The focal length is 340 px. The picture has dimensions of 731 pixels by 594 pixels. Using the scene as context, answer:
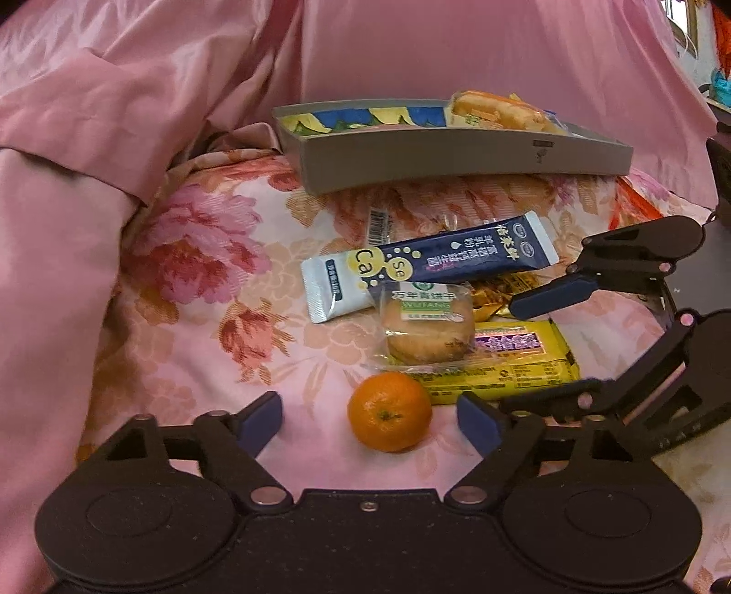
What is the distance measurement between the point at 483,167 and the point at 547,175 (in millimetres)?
95

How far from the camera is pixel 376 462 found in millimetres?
140

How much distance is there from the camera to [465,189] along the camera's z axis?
0.803ft

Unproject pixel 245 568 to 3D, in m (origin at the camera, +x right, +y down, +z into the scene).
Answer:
(-0.018, 0.037, 0.037)

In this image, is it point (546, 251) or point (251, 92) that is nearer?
point (546, 251)

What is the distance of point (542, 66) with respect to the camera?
452 millimetres

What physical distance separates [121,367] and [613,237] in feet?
1.019

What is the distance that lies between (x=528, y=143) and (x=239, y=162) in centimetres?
24.2

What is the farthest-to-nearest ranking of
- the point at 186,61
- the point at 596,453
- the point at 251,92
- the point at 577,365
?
the point at 251,92
the point at 186,61
the point at 577,365
the point at 596,453

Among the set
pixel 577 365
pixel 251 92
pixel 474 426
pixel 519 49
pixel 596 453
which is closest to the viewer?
pixel 596 453

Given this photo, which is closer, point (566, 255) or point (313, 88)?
point (566, 255)

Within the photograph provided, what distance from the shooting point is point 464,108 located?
275mm

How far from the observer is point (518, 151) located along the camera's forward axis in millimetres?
212

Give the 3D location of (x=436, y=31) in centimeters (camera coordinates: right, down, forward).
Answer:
(10.2, -42.8, 37.5)

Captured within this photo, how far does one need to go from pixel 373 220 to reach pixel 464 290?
88 millimetres

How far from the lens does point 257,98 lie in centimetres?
32.0

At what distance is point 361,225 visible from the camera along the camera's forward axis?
23.0cm

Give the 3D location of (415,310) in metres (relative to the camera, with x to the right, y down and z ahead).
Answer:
(0.023, -0.002, 0.165)

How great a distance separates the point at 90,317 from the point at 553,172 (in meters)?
0.334

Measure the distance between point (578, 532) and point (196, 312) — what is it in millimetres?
224

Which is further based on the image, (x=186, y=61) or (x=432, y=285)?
(x=186, y=61)

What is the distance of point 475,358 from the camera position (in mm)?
170

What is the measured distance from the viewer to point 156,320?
7.56 inches
